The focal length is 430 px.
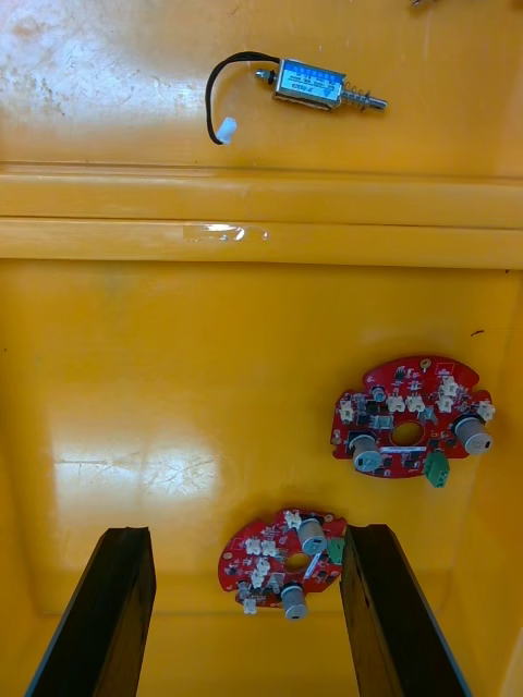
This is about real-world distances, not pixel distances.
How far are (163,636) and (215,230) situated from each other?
0.301 metres

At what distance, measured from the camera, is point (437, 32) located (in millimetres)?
192

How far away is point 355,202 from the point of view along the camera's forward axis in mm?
156

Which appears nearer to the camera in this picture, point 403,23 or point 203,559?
point 403,23

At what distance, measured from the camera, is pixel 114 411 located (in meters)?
0.254

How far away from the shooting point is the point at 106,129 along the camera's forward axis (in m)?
0.203

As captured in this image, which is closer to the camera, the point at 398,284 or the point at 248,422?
the point at 398,284

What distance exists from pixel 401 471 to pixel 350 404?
0.217 feet

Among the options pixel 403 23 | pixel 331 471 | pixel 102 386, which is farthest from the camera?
pixel 331 471

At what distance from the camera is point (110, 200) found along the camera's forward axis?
155mm

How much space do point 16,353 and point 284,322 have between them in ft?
0.499

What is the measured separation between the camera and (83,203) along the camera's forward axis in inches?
6.09

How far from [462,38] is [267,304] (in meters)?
0.153

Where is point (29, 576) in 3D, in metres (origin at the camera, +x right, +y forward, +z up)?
(-0.155, 0.297, -0.168)

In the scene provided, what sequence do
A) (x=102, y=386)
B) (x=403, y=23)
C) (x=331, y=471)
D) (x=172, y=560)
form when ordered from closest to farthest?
(x=403, y=23)
(x=102, y=386)
(x=331, y=471)
(x=172, y=560)

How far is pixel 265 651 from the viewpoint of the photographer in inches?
11.96

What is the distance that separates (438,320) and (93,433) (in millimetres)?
213

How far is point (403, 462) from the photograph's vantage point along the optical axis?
26.5 cm

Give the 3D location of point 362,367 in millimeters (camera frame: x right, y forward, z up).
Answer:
(64, 247, -17)

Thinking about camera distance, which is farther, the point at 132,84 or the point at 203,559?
the point at 203,559

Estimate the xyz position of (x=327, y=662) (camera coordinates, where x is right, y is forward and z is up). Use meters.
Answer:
(0.054, 0.301, -0.231)

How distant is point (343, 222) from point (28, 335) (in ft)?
0.595

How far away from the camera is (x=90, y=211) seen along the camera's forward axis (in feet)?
0.512
